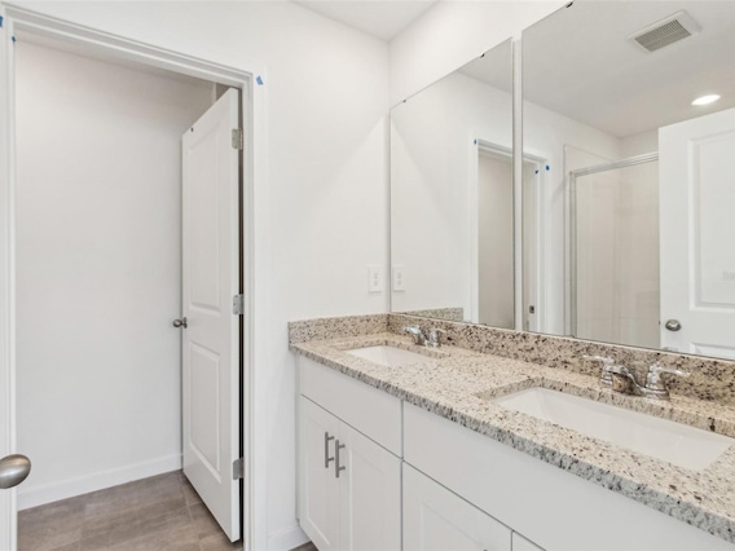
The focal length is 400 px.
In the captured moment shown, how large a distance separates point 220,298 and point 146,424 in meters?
1.10

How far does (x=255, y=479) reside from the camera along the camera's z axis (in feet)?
5.39

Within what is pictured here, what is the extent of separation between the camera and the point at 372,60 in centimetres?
201

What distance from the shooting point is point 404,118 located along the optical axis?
197 centimetres

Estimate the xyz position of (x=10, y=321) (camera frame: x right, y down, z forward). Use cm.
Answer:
(-111, 14, 122)

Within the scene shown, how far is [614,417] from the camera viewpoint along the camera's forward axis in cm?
105

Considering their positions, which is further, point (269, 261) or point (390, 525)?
point (269, 261)

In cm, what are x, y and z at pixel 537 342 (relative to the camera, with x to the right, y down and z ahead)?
(59, 23, 141)

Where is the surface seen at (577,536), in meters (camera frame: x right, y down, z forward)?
(0.38, 0.47, 0.74)

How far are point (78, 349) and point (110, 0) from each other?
169 cm

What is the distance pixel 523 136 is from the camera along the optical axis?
1496 mm

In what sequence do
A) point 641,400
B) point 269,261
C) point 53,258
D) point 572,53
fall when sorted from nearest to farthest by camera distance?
1. point 641,400
2. point 572,53
3. point 269,261
4. point 53,258

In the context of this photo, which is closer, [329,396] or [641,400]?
[641,400]

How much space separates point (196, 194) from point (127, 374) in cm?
110

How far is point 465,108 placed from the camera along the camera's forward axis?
1709 millimetres

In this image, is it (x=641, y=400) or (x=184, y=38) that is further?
(x=184, y=38)

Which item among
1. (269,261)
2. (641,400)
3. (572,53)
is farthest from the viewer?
(269,261)

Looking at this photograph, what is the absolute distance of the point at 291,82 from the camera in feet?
5.68

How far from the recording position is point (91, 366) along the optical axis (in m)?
2.15

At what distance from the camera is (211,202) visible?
1890 millimetres

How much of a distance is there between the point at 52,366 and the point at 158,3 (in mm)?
1820

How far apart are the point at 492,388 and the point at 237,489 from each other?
1261 mm

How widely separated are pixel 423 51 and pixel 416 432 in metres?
1.66
